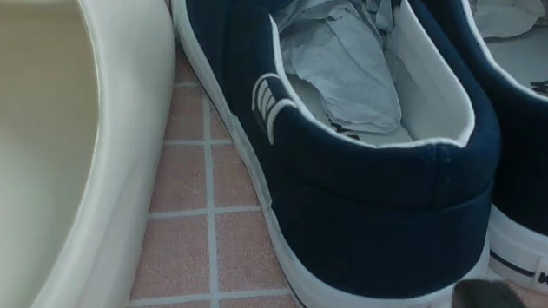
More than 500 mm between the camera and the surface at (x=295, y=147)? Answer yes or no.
no

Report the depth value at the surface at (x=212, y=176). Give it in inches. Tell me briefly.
In this image, the depth of the surface at (x=212, y=176) is roughly 12.7 in.

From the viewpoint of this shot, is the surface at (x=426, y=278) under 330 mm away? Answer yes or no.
yes

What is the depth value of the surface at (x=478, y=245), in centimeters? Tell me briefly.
From the lens, the surface at (x=478, y=245) is about 24.8 cm away.

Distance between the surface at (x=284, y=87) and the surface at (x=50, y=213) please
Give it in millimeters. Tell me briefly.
The Euclidean distance from the surface at (x=284, y=87) to the surface at (x=50, y=213) measures 108 mm.

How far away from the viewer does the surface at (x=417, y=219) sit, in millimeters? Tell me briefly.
Measured from the camera, the surface at (x=417, y=219) is 227 mm away.

